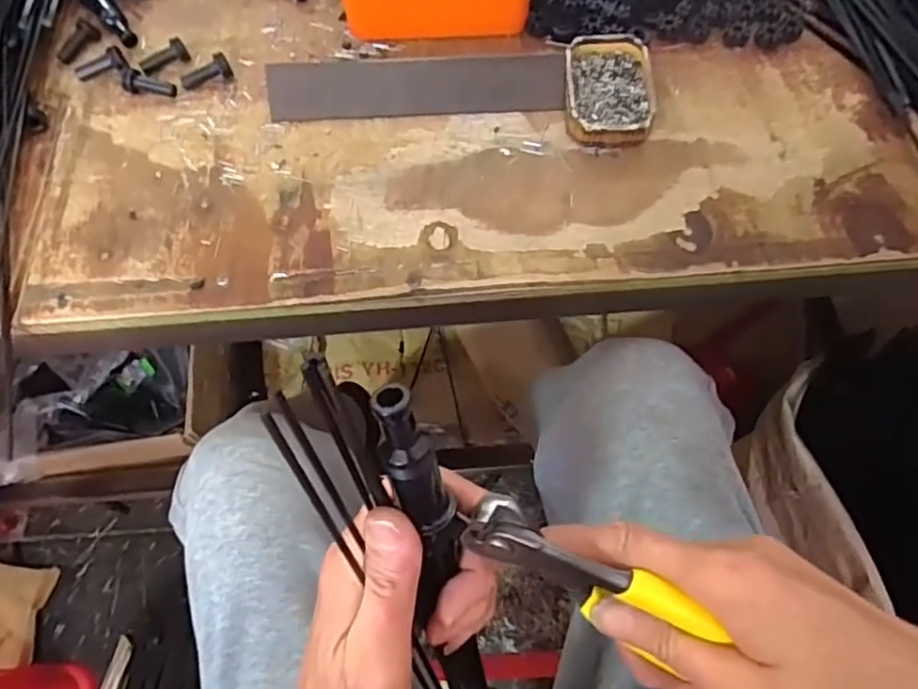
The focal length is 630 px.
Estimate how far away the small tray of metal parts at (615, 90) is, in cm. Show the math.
Endpoints: (610, 35), (610, 146)
Physical span ≈ 8.2 cm
Span in the image = 146 - 35 = 111 px
Distance = focal length × physical span / span in the image = 630 × 8.2 / 111 = 46.5 cm
